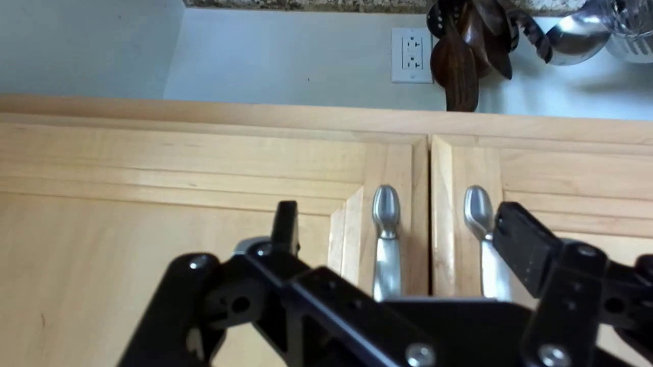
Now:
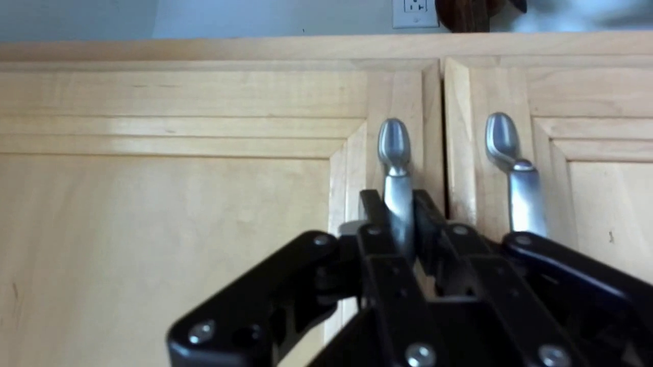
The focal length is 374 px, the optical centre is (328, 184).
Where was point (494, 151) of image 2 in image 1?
[470, 219]
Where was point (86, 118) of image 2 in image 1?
[120, 169]
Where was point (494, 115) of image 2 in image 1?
[471, 188]
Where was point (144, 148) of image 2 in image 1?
[169, 198]
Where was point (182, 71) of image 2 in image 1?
[207, 133]
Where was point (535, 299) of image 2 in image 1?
on the gripper
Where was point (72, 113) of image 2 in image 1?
[108, 164]
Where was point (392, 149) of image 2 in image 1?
[384, 212]
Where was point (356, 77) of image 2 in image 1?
[356, 147]
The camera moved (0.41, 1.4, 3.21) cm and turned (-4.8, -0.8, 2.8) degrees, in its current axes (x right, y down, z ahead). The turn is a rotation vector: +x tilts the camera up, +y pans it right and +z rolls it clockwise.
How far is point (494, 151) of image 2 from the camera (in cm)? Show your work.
Match in image 1: (470, 219)
Lens distortion: small
Without the rotation = (470, 219) rotated by (4.8, 0.8, -2.8) degrees = (476, 181)
Disparity in y = 181 - 151 = 30 px
Pixels from centre = 181 - 184 = -3 px
Depth = (focal length × move down - pixels from centre × move ahead) / disparity = (374 × 1.4 - (-3) × 3.21) / 30 = (523.6 - (-9.63)) / 30 = 533.23 / 30 = 17.8 cm
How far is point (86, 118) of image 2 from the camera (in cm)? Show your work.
Match in image 1: (120, 169)
Lens distortion: small
Without the rotation = (120, 169) rotated by (4.8, 0.8, -2.8) degrees = (124, 148)
Disparity in x = 124 - 86 = 38 px
Pixels from centre = 124 - 328 = -204 px
Depth = (focal length × move right - pixels from centre × move ahead) / disparity = (374 × 0.41 - (-204) × 3.21) / 38 = (153.34 - (-654.84)) / 38 = 808.18 / 38 = 21.3 cm
